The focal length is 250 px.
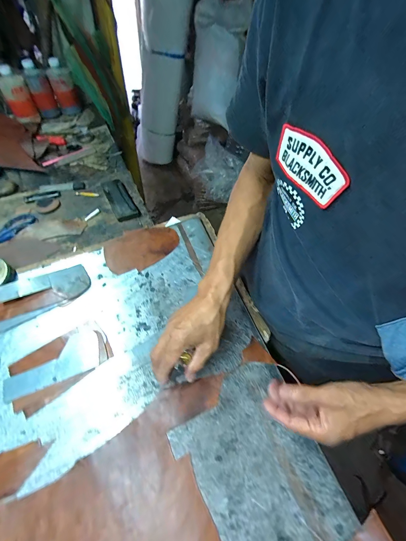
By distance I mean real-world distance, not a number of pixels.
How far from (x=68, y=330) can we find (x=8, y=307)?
0.382ft

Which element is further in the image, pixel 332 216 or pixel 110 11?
pixel 110 11

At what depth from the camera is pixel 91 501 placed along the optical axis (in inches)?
12.31

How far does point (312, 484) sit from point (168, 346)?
0.858ft

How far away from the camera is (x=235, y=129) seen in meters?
0.345

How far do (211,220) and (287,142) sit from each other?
166.8cm

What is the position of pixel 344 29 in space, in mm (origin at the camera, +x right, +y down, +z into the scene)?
(97, -165, 171)

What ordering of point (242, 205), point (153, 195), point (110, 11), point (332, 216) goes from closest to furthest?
point (332, 216), point (242, 205), point (110, 11), point (153, 195)

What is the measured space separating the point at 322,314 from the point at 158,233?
14.22 inches

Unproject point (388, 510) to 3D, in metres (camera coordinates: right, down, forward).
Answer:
(0.733, 0.946, 0.983)

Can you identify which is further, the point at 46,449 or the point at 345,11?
the point at 46,449

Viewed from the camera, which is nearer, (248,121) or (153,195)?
(248,121)

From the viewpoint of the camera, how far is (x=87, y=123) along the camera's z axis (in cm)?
87.2

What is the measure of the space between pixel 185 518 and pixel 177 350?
201mm

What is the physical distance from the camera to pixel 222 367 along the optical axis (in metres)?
0.404

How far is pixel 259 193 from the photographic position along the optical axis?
0.385 meters

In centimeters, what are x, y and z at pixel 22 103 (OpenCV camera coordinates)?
(-58.0, -53.8, 80.3)

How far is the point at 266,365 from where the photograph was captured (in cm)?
40.5

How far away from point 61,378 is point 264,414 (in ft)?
1.028

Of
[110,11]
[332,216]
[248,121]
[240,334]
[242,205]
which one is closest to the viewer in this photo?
[332,216]

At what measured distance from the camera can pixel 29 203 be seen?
0.618 meters

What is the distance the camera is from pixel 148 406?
372 millimetres

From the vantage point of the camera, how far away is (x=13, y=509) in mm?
305
